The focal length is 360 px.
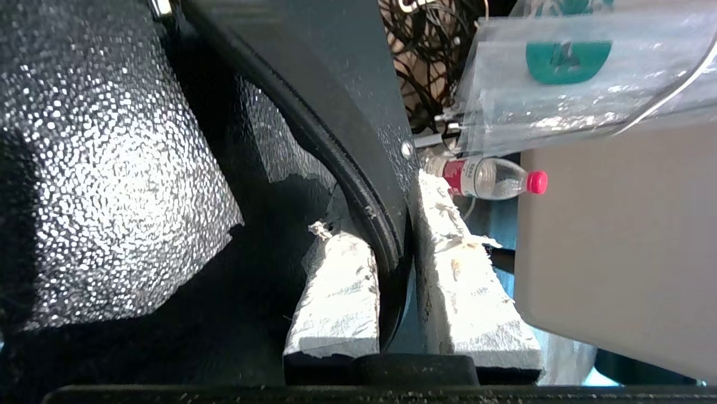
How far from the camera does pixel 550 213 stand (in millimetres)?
604

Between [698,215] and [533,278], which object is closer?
[698,215]

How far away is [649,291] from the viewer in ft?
1.67

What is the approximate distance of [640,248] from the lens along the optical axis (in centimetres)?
51.5

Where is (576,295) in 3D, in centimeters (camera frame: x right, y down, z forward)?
(35.6, 15.6, 58.7)

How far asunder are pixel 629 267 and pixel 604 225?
0.226 feet

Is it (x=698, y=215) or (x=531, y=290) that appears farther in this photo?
(x=531, y=290)

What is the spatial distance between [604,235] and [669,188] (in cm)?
10.5

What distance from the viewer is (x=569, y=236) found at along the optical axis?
588mm

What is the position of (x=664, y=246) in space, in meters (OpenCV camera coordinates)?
(0.423, 0.064, 0.495)

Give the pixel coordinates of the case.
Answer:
(112, 168)

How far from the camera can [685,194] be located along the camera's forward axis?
1.564ft

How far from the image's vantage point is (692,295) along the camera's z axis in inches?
18.70

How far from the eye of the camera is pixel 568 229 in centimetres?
58.7

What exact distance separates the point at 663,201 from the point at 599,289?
16.1cm

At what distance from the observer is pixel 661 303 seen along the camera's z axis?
0.50m

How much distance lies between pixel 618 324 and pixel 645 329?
0.03m
